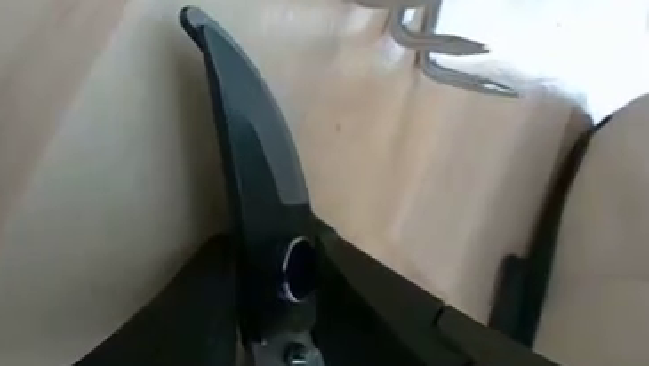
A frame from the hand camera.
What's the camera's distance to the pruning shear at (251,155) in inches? 3.7 in
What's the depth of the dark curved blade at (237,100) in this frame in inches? 3.6 in
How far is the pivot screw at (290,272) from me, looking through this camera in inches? 3.9 in
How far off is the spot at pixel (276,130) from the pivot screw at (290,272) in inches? 0.9 in
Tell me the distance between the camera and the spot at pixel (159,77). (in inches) 3.6 in
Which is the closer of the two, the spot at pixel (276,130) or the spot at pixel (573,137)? the spot at pixel (276,130)
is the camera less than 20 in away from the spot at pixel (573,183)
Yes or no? yes
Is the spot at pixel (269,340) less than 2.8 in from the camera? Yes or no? no
